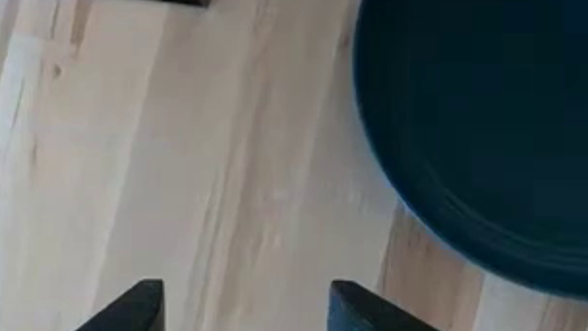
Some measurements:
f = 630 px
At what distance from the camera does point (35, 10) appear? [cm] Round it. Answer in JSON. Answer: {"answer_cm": 34}
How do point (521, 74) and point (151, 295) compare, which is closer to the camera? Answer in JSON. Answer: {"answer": "point (151, 295)"}
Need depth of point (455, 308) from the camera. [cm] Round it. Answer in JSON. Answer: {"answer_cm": 29}
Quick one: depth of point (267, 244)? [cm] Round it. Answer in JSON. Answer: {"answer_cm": 31}
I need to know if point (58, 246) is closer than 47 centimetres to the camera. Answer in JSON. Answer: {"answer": true}
